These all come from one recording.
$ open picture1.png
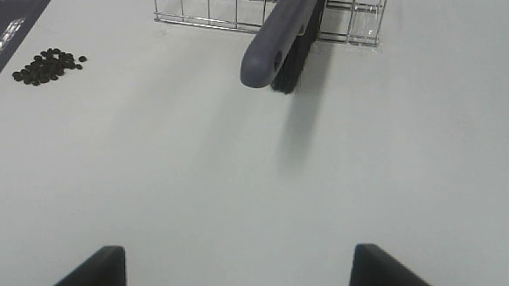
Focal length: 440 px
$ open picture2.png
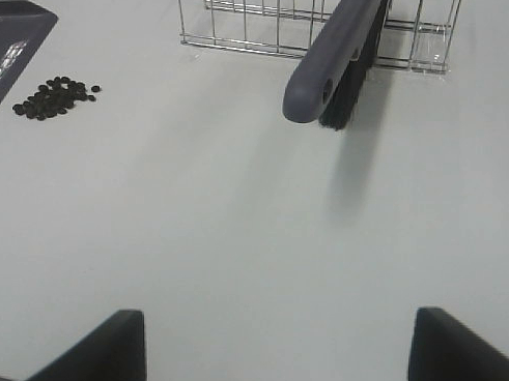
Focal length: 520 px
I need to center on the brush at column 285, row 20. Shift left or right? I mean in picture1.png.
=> I'm going with right.
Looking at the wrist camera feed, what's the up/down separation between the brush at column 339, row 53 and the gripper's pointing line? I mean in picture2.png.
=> About 4.6 centimetres up.
